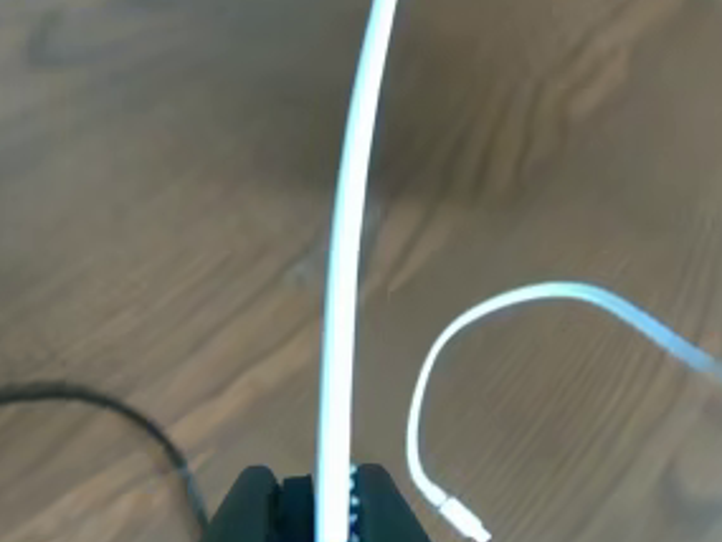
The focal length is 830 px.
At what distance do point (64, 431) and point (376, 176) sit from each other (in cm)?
25.0

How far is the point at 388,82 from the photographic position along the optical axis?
58.4 cm

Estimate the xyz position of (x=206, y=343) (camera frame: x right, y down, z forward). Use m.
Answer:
(-0.083, 0.038, 0.440)

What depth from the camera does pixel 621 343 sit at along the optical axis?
0.53 metres

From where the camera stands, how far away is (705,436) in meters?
0.51

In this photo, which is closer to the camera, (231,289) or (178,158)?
(231,289)

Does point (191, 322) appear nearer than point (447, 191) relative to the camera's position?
Yes

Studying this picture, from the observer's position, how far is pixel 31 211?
1.468 ft

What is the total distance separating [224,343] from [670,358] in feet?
0.93

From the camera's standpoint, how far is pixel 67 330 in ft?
1.38

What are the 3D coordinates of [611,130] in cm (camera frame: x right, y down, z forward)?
(18.9, -10.7, 62.8)

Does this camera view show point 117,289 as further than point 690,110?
No

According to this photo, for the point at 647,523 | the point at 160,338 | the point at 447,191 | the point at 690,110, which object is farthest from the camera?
the point at 690,110

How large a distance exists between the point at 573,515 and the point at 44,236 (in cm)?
32.4

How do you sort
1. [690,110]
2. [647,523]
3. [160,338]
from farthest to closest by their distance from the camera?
1. [690,110]
2. [647,523]
3. [160,338]

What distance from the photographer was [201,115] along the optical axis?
1.701 feet

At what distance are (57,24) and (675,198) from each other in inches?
17.69

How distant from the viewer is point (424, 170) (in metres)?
0.55

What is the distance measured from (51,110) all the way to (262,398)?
21.9 cm

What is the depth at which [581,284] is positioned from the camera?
0.54 meters

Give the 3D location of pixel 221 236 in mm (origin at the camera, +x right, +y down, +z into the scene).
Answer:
(-82, -20, 476)

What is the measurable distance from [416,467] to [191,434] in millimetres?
119

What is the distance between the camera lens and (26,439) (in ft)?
1.27
